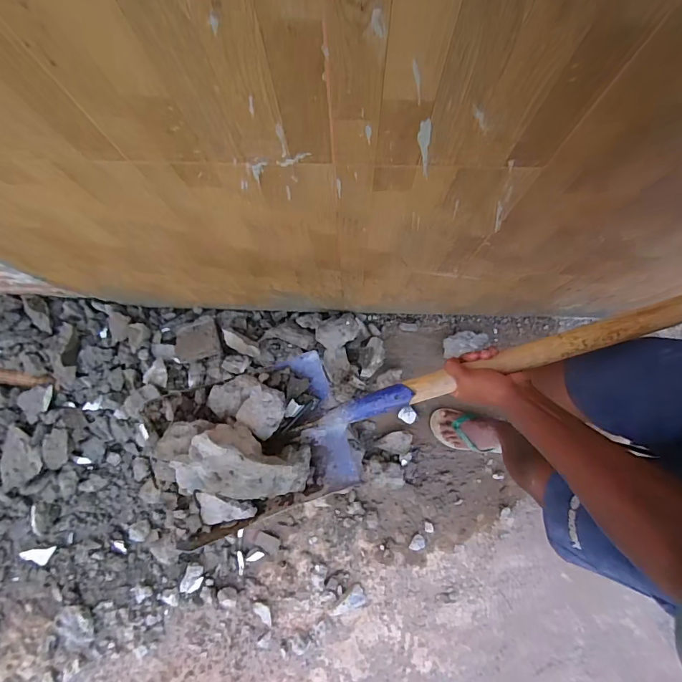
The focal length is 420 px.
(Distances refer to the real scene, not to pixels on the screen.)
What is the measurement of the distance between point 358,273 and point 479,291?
0.315 meters

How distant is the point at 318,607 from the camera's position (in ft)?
4.079

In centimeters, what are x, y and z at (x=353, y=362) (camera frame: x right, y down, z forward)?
(3.9, 6.6, 132.2)

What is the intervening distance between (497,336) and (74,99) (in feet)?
4.018

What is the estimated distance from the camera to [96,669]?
1211 millimetres

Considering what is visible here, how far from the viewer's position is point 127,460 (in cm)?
128.6

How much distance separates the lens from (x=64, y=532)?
125.4 cm

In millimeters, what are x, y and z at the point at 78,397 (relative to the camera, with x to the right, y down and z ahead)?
(-788, 171, 1273)

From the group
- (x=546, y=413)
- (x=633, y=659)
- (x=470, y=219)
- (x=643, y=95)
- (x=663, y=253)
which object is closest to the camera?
(x=643, y=95)

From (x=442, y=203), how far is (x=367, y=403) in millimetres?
313

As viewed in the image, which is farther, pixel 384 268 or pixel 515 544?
pixel 515 544

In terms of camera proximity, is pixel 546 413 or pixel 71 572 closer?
pixel 546 413

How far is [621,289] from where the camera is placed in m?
0.962

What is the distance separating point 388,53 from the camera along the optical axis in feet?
1.108

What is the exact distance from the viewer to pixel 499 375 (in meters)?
0.583

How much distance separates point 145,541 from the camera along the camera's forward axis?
1266mm

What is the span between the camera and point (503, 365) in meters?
0.599

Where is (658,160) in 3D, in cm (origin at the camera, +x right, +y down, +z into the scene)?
(35.9, -20.4, 48.1)

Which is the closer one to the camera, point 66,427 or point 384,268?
point 384,268

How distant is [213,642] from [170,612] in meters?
0.151

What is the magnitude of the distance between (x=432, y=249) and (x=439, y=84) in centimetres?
40.9

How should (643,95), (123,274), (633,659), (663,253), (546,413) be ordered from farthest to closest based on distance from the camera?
(633,659)
(123,274)
(663,253)
(546,413)
(643,95)

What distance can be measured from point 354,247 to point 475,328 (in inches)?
28.56
